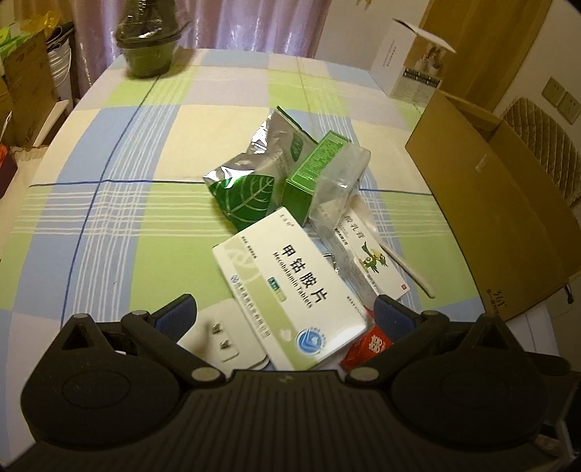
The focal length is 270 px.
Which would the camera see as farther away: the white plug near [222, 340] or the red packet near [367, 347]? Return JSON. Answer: {"estimate": "red packet"}
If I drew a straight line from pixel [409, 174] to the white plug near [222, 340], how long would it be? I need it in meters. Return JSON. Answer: {"estimate_m": 0.36}
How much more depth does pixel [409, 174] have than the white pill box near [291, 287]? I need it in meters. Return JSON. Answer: {"estimate_m": 0.20}
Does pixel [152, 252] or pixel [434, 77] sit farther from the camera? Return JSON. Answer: {"estimate": "pixel [434, 77]"}
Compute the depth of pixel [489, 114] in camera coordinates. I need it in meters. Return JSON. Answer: {"estimate_m": 0.36}
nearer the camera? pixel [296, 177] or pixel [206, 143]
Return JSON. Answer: {"estimate": "pixel [296, 177]"}
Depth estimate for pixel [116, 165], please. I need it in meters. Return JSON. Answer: {"estimate_m": 0.28}
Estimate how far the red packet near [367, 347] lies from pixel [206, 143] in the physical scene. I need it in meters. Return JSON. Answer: {"estimate_m": 0.30}
